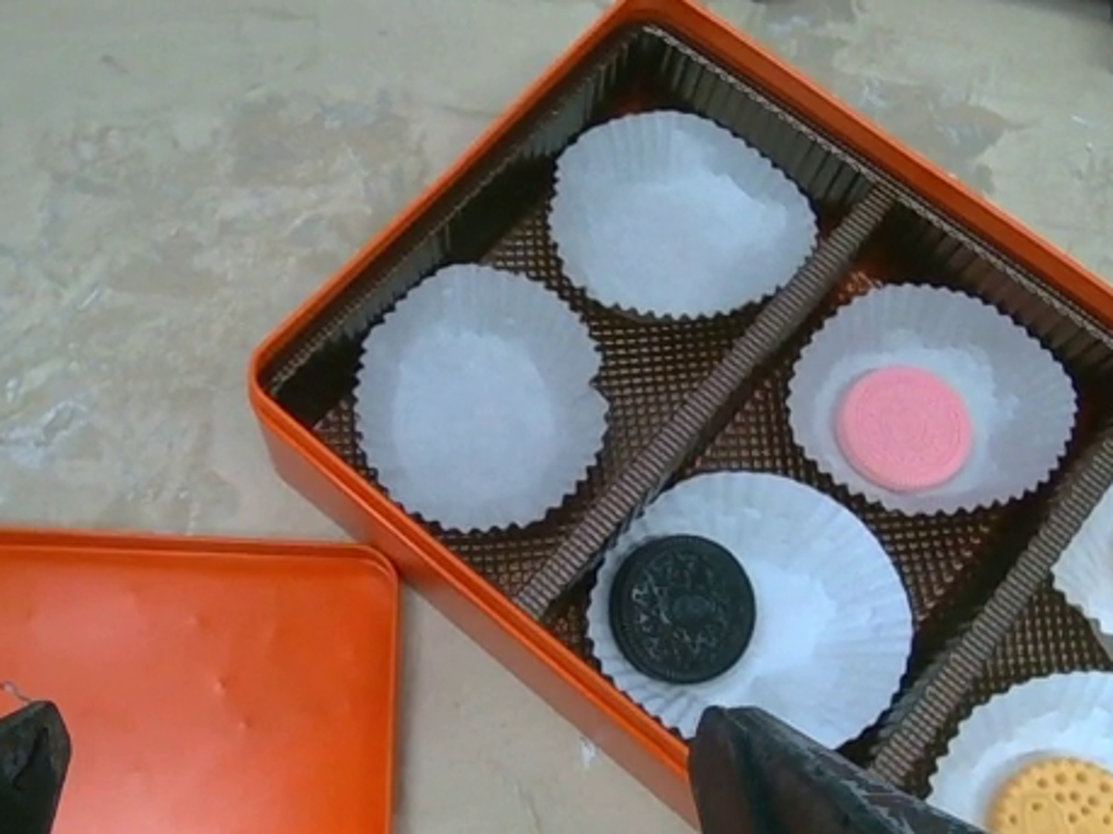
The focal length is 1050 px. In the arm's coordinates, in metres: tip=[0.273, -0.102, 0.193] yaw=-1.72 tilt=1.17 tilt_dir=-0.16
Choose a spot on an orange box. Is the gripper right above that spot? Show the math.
Orange box: pixel (457, 583)
Spot straight below the gripper: (422, 829)
Gap right in the image: about 0.010 m
Gap up in the image: about 0.062 m
Image right, in the arm's axes = (cos(yaw), sin(yaw)) = (cos(-1.72), sin(-1.72)) = (-0.149, -0.989)
Image up, in the arm's axes = (-sin(yaw), cos(yaw)) = (0.989, -0.149)
Move = gap right * image right + gap up * image up = 0.010 * (-0.149, -0.989) + 0.062 * (0.989, -0.149) = (0.060, -0.019) m
New position = tip + move = (0.273, -0.102) + (0.060, -0.019) = (0.333, -0.121) m
Length of the move = sqrt(0.060^2 + (-0.019)^2) = 0.063 m
Lined up (within 0.02 m)? 0.063 >= 0.02, so no
